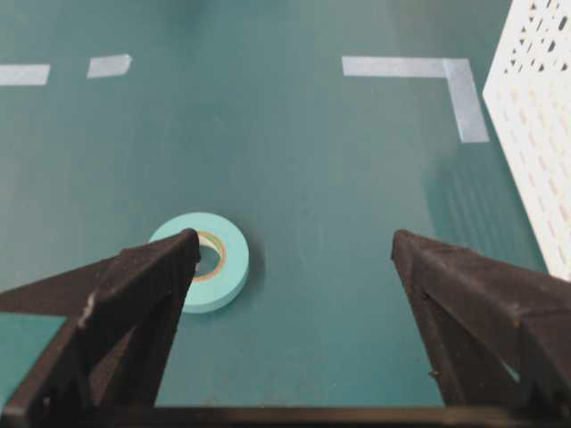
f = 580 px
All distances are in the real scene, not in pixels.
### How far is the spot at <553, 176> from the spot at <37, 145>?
30.1cm

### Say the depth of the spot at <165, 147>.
34.8cm

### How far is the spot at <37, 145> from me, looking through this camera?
34.4cm

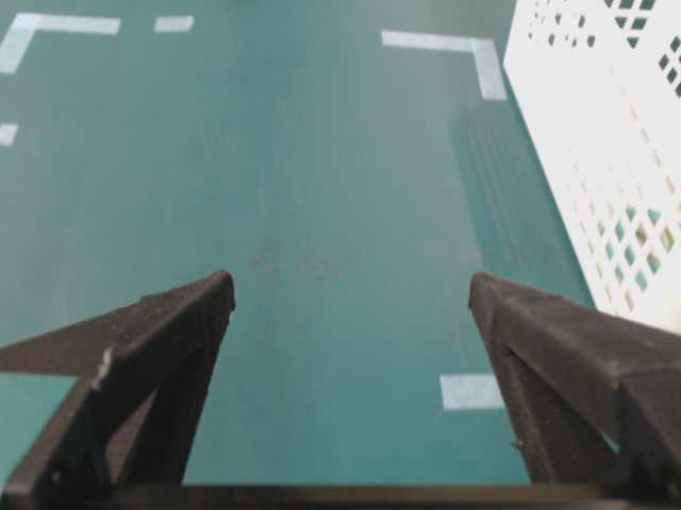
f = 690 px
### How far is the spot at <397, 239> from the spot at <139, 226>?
14.6cm

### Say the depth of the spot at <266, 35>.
50.9cm

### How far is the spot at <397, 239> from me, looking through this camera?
40.0cm

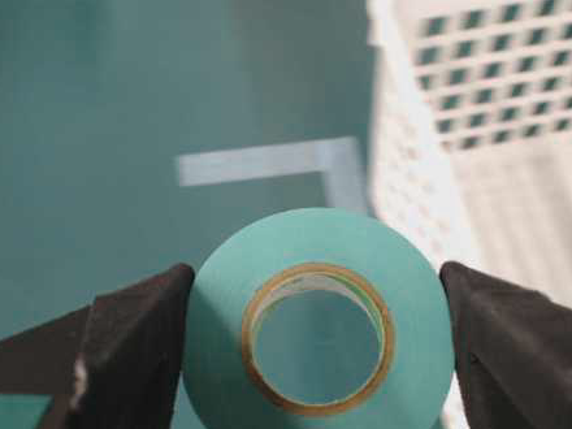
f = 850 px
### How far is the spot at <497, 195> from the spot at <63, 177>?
20.8cm

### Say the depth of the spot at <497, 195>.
40.7cm

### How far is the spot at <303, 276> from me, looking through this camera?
16.5cm

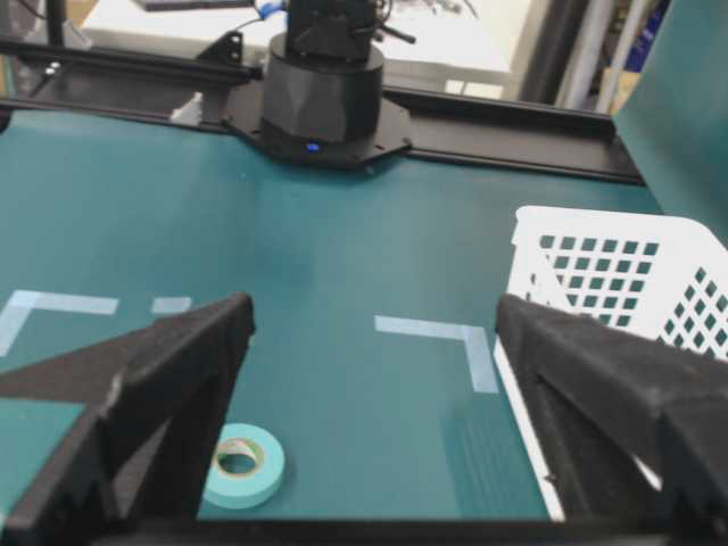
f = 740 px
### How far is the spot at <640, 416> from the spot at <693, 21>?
79.7cm

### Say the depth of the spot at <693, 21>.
76.6cm

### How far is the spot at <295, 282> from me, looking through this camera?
59.6cm

